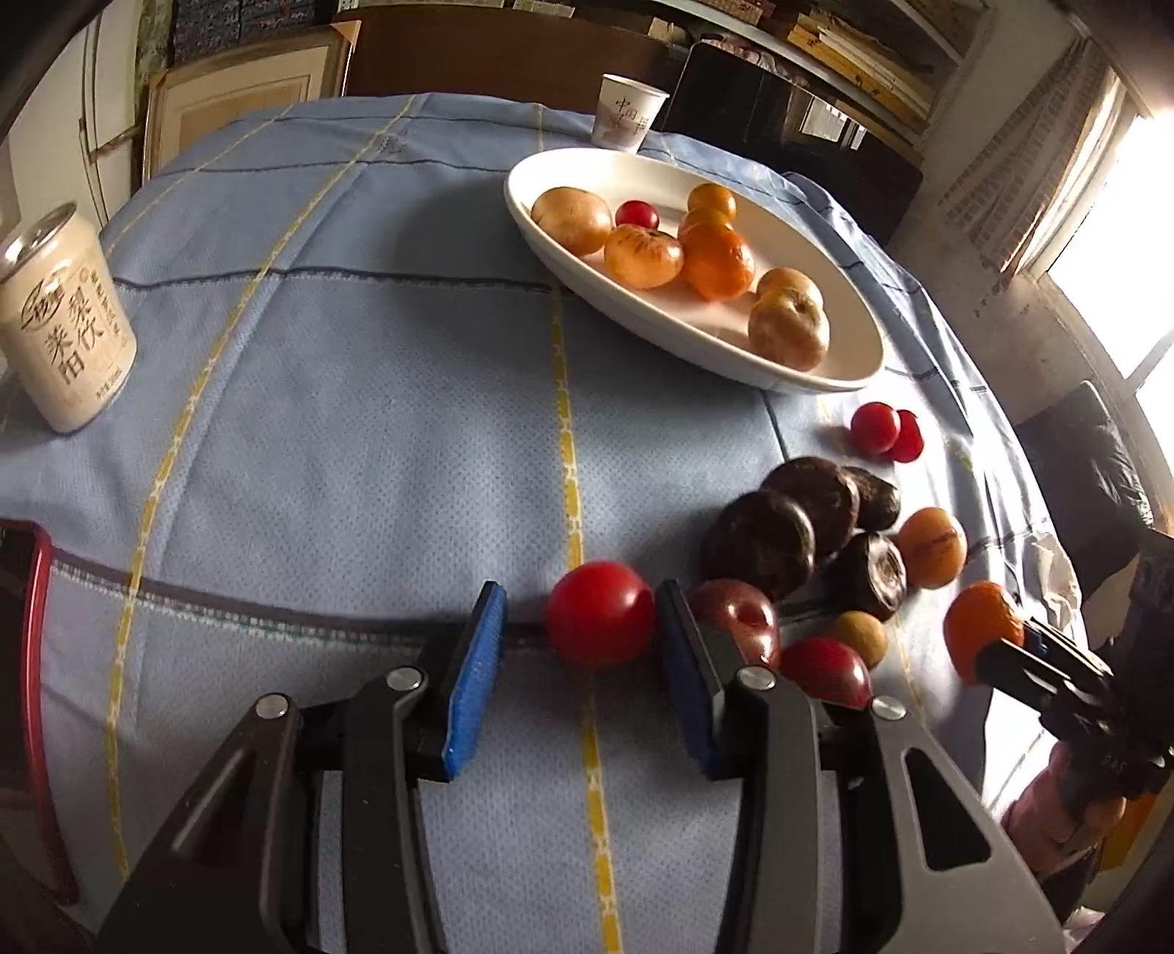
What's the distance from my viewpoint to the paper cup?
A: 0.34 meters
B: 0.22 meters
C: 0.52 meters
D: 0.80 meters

A

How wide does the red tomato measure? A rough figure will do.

0.03 meters

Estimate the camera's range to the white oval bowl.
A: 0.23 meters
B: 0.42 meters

A

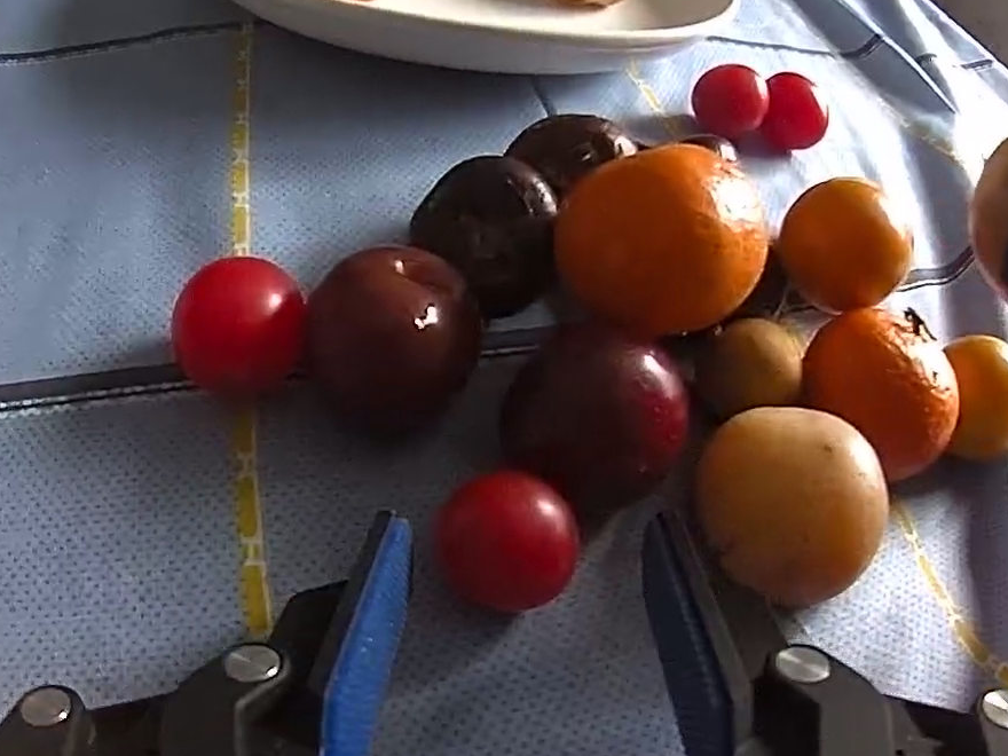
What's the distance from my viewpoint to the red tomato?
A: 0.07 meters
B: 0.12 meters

B

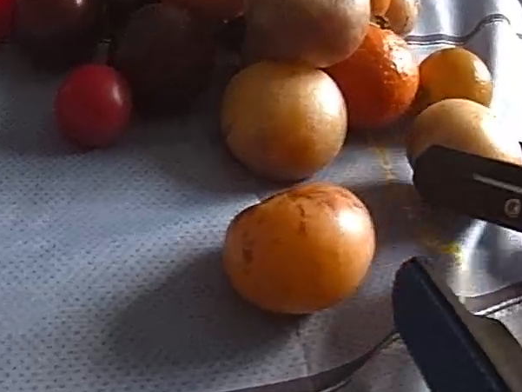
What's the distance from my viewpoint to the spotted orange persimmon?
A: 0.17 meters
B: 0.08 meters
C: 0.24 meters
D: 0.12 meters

D

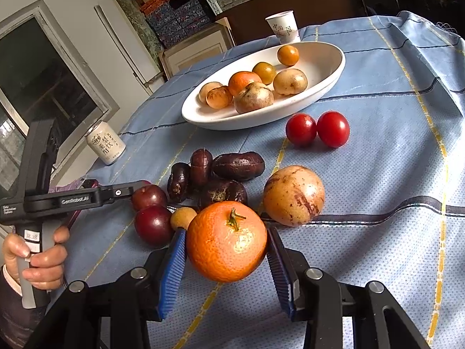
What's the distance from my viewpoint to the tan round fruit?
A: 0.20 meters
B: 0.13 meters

B

